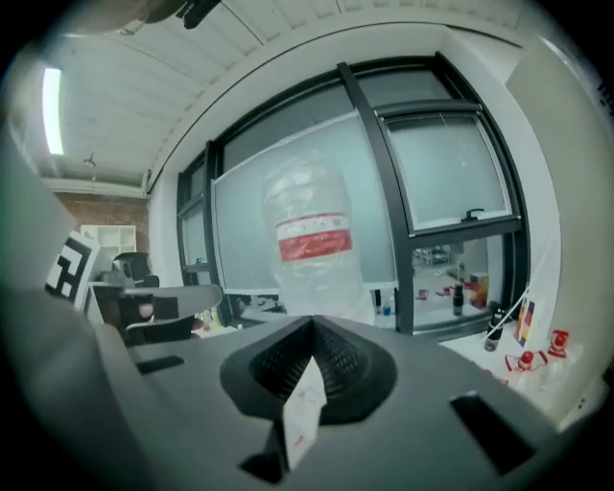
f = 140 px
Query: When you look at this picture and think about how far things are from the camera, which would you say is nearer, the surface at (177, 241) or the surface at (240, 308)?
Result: The surface at (240, 308)
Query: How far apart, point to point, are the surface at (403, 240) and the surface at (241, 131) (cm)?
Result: 187 centimeters
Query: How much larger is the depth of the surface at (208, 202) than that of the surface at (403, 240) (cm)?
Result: 63 centimeters
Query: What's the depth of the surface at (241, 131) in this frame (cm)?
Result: 128 centimeters
